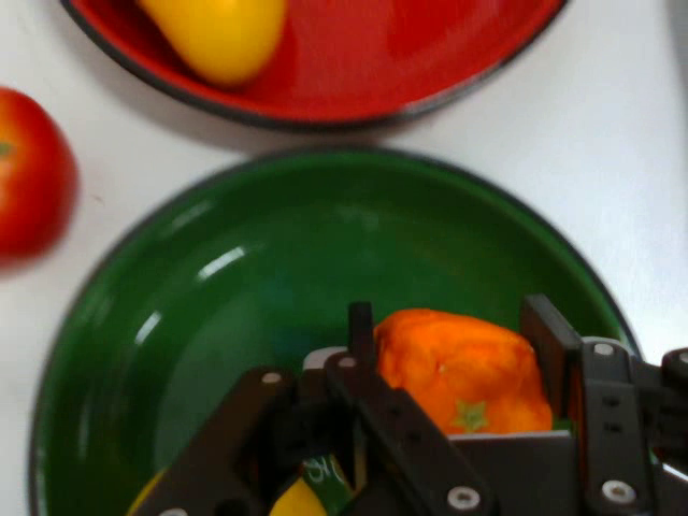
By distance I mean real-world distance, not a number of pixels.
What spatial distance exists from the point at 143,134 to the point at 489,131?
0.144 meters

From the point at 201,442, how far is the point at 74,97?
0.677ft

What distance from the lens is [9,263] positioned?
242mm

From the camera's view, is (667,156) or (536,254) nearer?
(536,254)

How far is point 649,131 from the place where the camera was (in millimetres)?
273

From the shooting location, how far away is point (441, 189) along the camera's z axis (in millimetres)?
240

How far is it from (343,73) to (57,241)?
134 millimetres

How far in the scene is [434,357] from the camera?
0.169 metres

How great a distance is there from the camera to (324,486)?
24.3 centimetres

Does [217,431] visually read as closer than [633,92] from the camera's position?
Yes

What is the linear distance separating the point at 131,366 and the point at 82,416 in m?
0.024

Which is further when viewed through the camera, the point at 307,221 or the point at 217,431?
the point at 307,221

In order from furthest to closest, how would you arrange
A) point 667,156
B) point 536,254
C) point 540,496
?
point 667,156
point 536,254
point 540,496

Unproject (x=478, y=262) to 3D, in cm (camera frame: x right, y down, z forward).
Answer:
(5.2, 0.2, 25.2)

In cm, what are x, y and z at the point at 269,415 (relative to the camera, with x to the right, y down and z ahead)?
(-1.5, 3.1, 12.9)

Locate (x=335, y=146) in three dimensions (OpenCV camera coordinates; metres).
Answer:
(-0.003, -0.041, 0.240)

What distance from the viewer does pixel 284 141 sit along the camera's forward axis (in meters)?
0.270

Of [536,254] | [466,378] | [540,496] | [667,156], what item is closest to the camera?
[540,496]

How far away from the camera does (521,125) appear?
0.898 ft

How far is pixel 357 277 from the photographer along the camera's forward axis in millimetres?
257

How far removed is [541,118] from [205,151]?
0.141m

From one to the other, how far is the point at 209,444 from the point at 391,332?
0.075 metres

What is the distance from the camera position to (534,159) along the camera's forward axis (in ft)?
0.889
